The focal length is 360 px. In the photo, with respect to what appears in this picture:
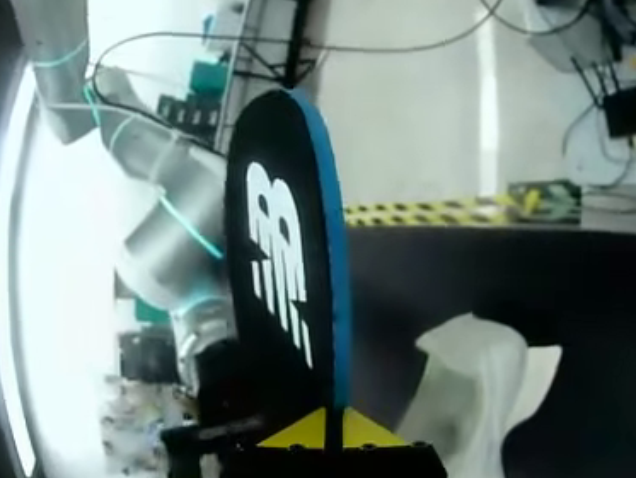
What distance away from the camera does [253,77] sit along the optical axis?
313.6 centimetres

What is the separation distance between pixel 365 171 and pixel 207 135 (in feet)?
4.289

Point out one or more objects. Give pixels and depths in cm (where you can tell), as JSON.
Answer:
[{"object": "shoe", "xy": [476, 403], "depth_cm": 22.8}, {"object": "insole", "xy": [290, 265]}]

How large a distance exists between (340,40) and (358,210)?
146.9 cm

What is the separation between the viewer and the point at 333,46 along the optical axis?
2607mm

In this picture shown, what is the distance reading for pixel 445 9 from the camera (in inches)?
57.76

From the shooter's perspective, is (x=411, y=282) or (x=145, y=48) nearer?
(x=411, y=282)

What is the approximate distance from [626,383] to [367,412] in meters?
0.391

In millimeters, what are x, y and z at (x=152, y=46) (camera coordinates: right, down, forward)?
(-1450, -1701, 2595)

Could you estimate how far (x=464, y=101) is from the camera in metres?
1.348

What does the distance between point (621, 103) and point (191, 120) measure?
2.617m

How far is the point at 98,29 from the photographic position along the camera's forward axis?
8.006 ft

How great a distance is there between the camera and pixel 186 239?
1.183ft

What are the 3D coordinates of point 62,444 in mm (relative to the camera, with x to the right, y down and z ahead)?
(-2582, 1927, 2451)

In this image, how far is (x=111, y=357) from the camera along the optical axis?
269.4cm

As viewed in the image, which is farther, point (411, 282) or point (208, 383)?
point (411, 282)

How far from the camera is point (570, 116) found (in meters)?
0.819

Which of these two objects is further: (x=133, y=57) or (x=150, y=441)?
(x=150, y=441)
